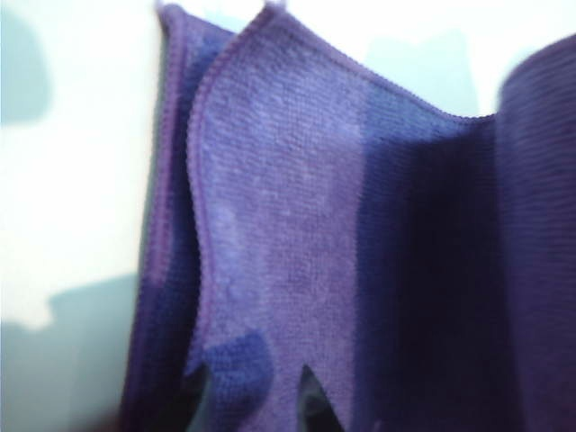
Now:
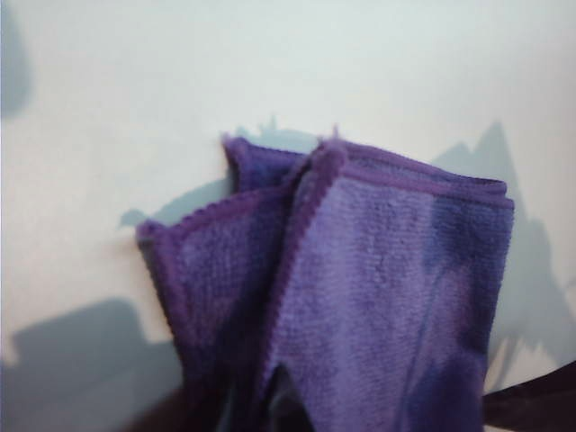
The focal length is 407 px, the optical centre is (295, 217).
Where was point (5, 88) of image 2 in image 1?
out of view
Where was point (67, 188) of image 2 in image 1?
out of view
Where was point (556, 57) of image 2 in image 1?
out of view
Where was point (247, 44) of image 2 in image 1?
out of view
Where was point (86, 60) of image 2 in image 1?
out of view
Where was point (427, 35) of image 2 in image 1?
out of view
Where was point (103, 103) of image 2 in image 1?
out of view
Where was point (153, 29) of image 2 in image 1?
out of view
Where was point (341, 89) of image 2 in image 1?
out of view
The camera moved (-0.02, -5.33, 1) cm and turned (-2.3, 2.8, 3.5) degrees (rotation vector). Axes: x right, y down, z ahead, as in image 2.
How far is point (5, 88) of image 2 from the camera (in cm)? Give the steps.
Same point in image 1: out of view, so can't triangulate
Depth by eye ≈ 8.1 cm
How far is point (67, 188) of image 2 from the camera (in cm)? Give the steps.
Same point in image 1: out of view, so can't triangulate
Depth by eye ≈ 9.0 cm
